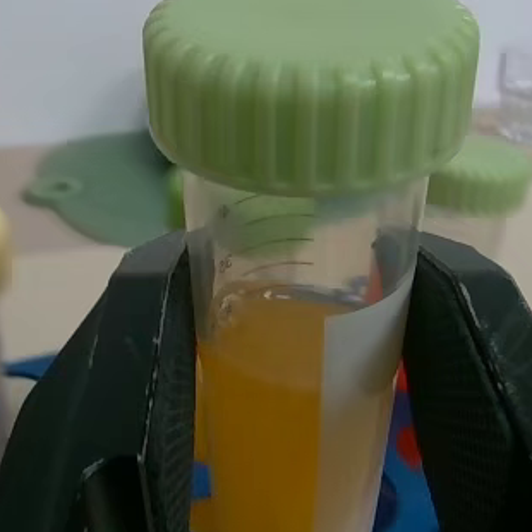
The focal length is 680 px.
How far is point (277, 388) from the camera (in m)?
0.087
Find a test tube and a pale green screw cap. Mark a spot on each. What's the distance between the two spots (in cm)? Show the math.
Test tube: at (309, 91), depth ≈ 6.4 cm
Pale green screw cap: at (484, 181), depth ≈ 17.6 cm
Offset across the image ≈ 5.8 cm
Depth offset = 17.6 - 6.4 = 11.2 cm
Straight-line distance = √(offset across the image² + depth offset²) = √(5.8² + 11.2²) = 12.6 cm
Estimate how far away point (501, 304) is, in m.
0.075
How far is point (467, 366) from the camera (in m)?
0.070
